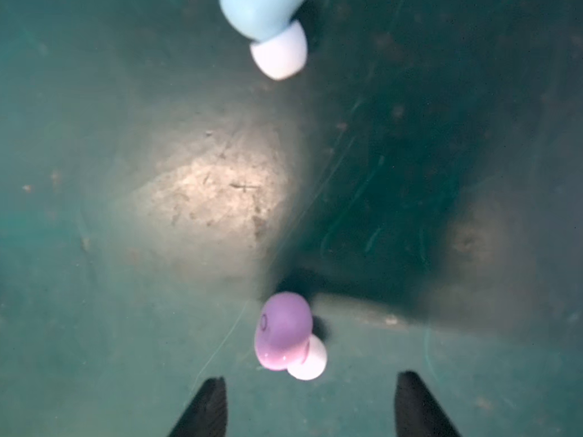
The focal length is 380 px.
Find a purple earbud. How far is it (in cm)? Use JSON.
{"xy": [290, 348], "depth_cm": 10.4}
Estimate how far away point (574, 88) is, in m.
0.083
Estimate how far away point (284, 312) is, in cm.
10.7
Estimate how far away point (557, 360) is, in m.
0.108
